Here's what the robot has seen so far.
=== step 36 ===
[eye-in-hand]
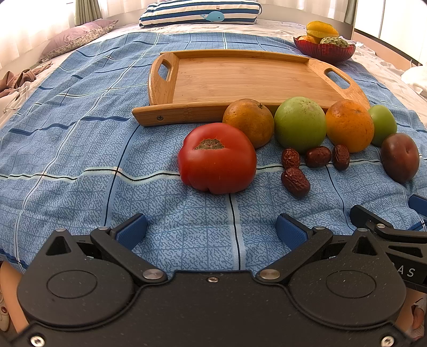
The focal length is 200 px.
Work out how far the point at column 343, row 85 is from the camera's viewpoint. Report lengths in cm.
32.7 cm
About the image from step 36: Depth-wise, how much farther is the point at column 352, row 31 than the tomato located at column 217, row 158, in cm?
91.7 cm
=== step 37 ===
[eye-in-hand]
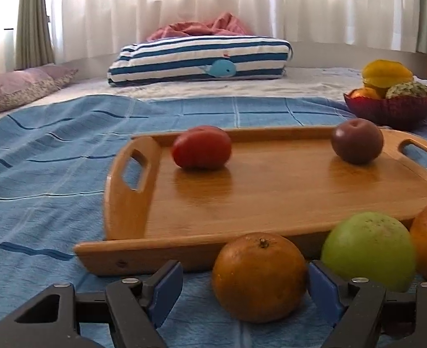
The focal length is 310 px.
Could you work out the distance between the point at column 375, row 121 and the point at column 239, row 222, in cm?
45.2 cm
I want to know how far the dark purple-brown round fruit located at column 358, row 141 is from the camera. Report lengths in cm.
33.0 cm
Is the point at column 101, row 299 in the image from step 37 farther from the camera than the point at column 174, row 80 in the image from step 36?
Nope
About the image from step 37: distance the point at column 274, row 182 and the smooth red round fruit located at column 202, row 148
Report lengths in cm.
8.2 cm
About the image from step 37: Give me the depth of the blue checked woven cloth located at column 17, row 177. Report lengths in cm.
35.4 cm
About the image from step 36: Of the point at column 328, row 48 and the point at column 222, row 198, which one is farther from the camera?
The point at column 328, row 48
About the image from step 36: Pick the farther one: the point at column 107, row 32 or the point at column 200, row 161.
The point at column 107, row 32
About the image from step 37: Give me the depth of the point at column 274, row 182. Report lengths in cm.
30.9 cm
